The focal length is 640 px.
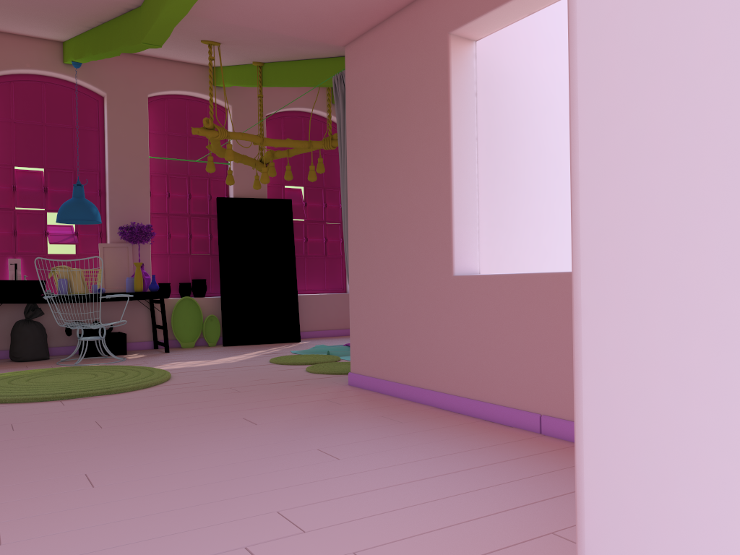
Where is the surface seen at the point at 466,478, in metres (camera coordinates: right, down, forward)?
(0.43, 0.87, 2.88)

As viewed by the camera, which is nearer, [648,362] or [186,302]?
[648,362]

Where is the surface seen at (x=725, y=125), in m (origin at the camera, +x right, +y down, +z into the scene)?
(0.31, -0.14, 0.57)

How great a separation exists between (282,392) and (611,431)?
475 cm

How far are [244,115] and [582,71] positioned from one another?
963cm

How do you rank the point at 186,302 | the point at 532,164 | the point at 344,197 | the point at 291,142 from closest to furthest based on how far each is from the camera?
the point at 532,164, the point at 344,197, the point at 291,142, the point at 186,302

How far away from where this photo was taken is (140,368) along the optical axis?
657 centimetres

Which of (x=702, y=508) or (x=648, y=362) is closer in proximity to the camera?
(x=702, y=508)

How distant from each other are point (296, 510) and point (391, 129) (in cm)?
324

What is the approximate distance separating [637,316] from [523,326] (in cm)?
323

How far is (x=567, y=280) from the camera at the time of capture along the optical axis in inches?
138

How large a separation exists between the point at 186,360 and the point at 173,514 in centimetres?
526

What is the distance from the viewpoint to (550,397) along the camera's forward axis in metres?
3.63

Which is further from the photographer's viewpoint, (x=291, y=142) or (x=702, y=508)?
(x=291, y=142)

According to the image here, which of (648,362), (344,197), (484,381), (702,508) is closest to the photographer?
(702,508)

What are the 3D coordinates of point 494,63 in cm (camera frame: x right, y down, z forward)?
(91, -161, 466)

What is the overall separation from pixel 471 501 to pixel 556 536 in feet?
1.42

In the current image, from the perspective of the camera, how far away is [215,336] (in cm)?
934

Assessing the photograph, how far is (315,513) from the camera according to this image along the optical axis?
2.48 m

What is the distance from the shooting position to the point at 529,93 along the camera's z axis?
485cm

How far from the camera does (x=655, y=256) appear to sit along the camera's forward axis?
0.63 metres

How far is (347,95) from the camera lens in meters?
5.52

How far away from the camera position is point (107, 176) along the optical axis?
879 cm
